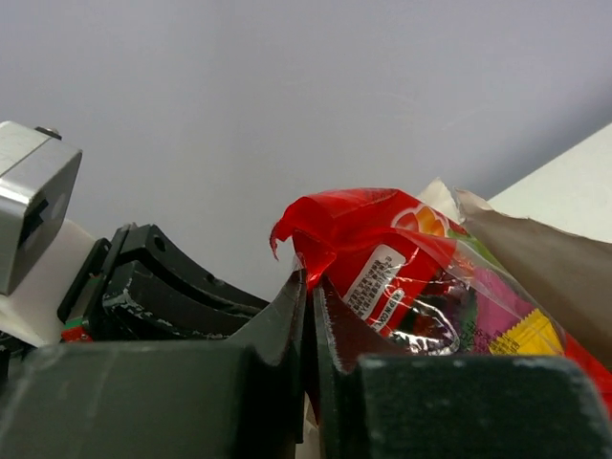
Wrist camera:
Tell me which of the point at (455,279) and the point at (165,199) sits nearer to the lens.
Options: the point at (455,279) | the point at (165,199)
the point at (455,279)
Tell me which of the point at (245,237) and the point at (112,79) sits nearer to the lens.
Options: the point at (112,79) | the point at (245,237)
the point at (112,79)
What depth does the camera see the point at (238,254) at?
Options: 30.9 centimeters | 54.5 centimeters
54.5 centimeters
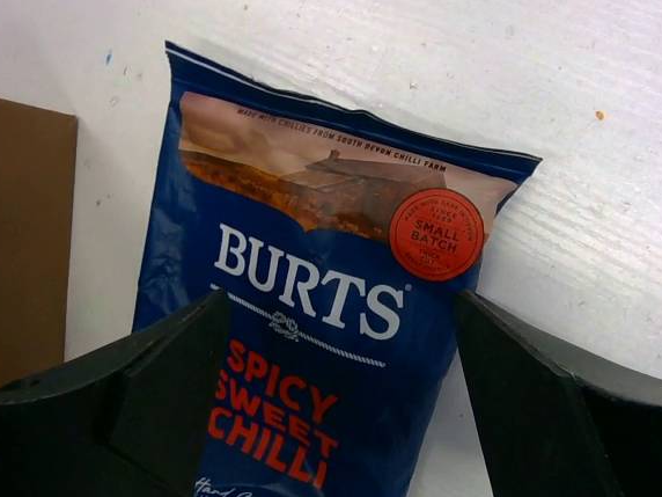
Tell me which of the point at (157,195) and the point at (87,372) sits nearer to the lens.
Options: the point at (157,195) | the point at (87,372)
the point at (87,372)
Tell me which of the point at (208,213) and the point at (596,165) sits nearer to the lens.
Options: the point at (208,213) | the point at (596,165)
the point at (596,165)
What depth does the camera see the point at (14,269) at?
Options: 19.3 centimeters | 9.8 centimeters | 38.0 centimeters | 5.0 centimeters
19.3 centimeters
